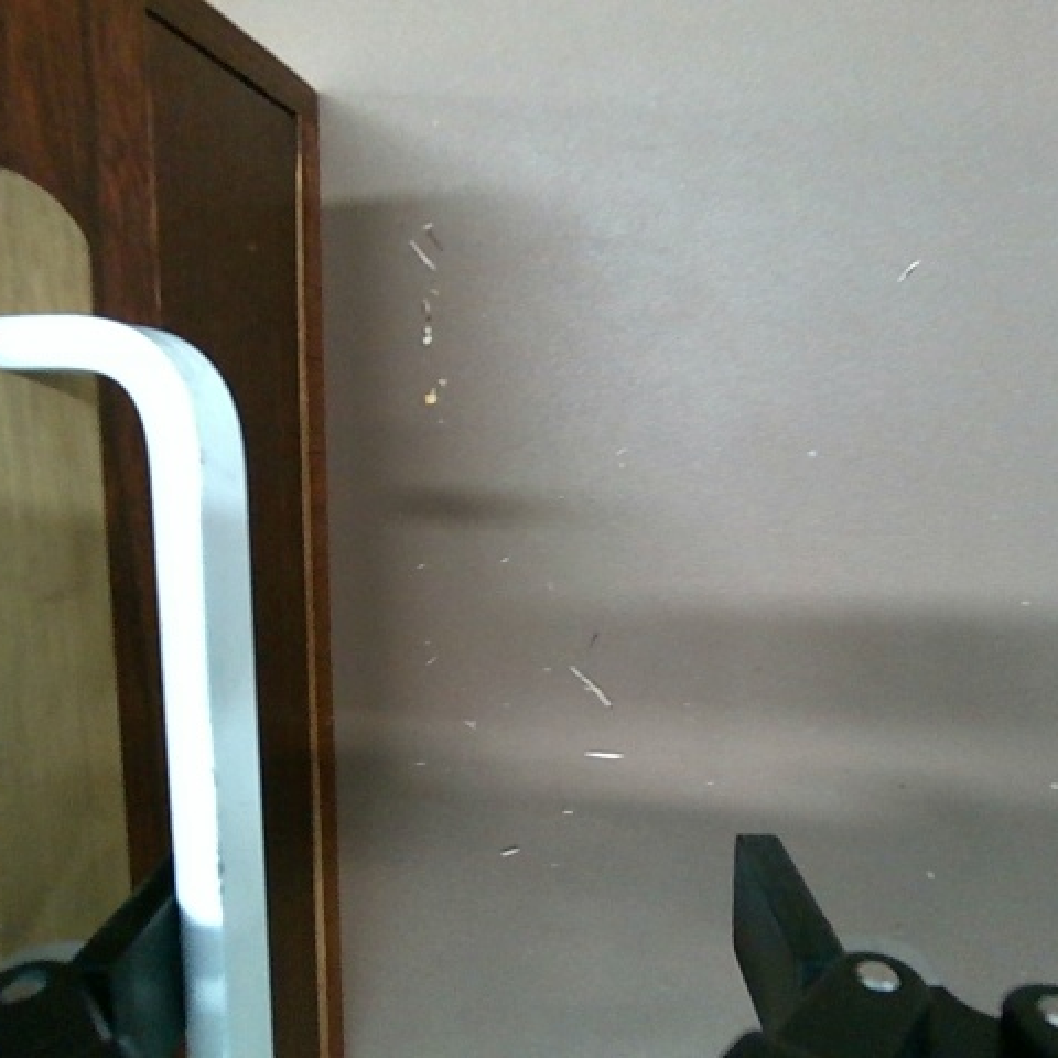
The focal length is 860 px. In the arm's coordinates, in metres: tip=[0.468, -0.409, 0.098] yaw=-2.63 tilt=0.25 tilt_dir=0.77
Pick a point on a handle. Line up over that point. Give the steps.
Handle: at (201, 664)
Going straight down, the gripper lands at: (586, 686)
Offset right in the image ≈ -0.024 m
Offset up in the image ≈ 0.053 m
Image right, in the arm's axes = (cos(yaw), sin(yaw)) = (cos(-2.63), sin(-2.63)) = (-0.872, -0.490)
Image up, in the arm's axes = (-sin(yaw), cos(yaw)) = (0.490, -0.872)
Move = offset right × image right + offset up × image up = -0.024 × (-0.872, -0.490) + 0.053 × (0.490, -0.872) = (0.047, -0.034) m
New position = tip + move = (0.468, -0.409) + (0.047, -0.034) = (0.515, -0.443) m
Length of the move = √(0.047² + (-0.034)²) = 0.058 m
Lined up before the move (within 0.02 m)? 0.058 ≥ 0.02, so no
